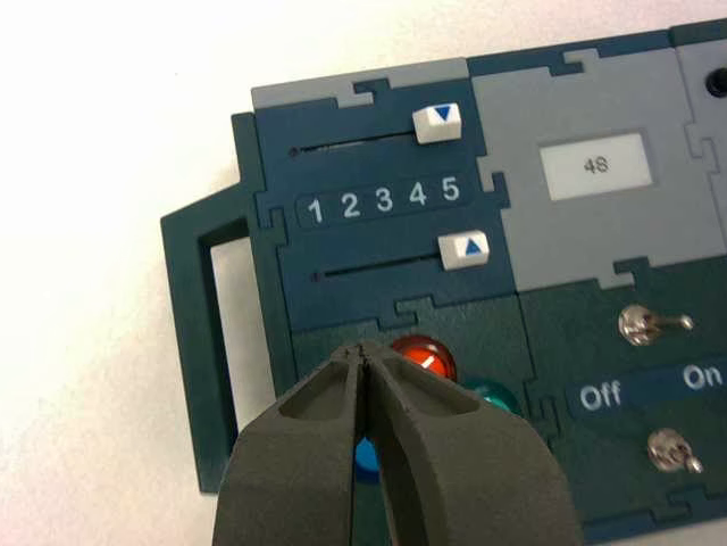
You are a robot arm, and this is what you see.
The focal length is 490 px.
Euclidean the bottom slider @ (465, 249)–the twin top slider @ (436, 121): 55 mm
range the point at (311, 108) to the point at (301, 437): 171 mm
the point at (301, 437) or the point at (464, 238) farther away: The point at (464, 238)
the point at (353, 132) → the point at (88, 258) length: 181 mm
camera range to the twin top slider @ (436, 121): 208 mm
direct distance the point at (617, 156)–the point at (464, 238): 85 mm
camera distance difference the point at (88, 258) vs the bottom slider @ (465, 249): 73 mm
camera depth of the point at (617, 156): 232 mm
